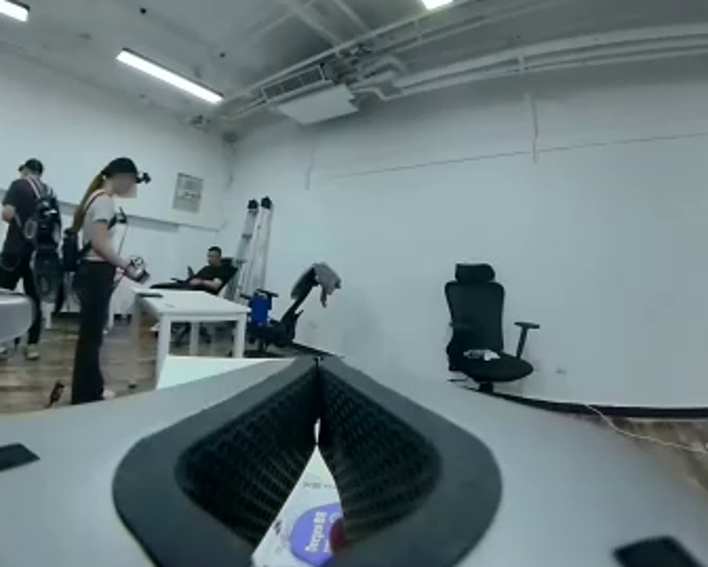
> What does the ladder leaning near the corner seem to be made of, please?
Metal, probably aluminium
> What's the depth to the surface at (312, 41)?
Roughly 8.6 ft.
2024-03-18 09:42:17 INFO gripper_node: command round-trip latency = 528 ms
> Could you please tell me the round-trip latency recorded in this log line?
The recorded round-trip latency is 528 ms.
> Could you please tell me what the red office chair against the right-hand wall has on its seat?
That chair is black; something small and pale.
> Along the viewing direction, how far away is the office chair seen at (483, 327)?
The depth is 8.4 ft.
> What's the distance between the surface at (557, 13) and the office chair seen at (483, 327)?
That's roughly 9.4 ft.
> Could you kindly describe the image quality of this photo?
Slightly blurry, with wide-angle distortion
